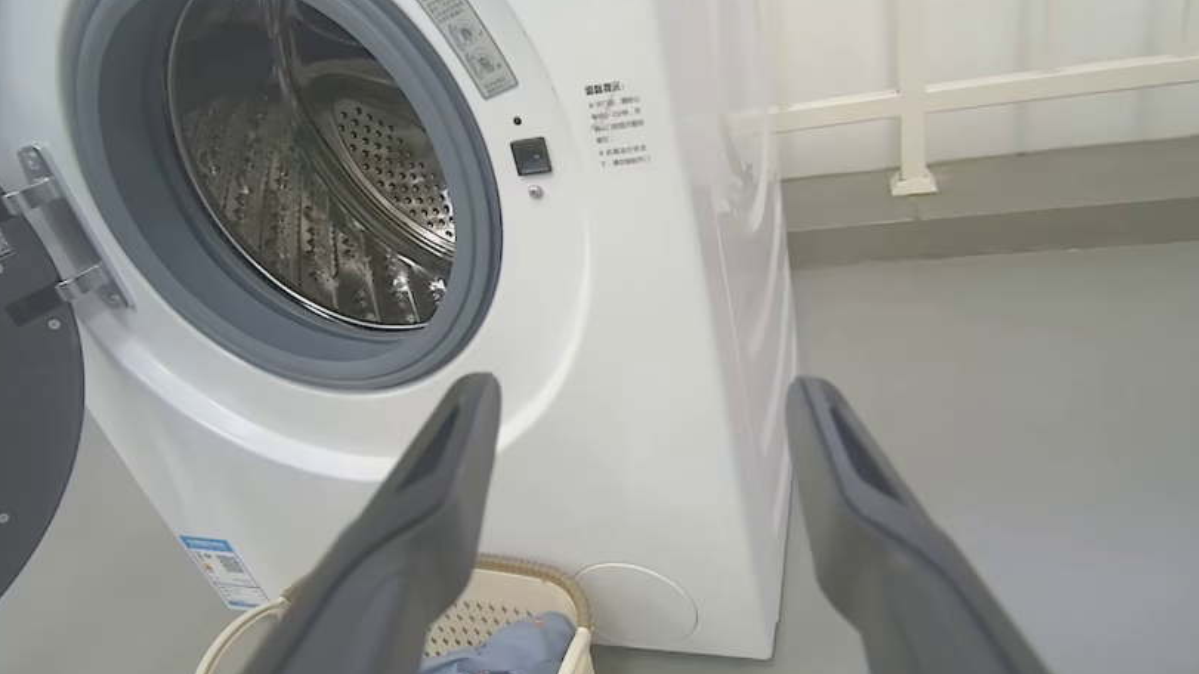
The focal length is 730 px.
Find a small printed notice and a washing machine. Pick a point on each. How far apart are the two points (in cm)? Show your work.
Small printed notice: pixel (618, 133), depth: about 37.8 cm
Washing machine: pixel (303, 148), depth: about 66.4 cm
Offset in the image plane: about 29.1 cm
Depth offset = 66.4 - 37.8 = 28.6 cm
Straight-line distance = sqrt(offset in the image plane^2 + depth offset^2) = sqrt(29.1^2 + 28.6^2) = 40.8 cm
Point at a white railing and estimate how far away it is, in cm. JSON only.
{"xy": [1045, 82], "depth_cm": 105.7}
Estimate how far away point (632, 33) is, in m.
0.35
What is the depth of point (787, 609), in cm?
61.0
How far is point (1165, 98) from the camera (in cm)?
108.4
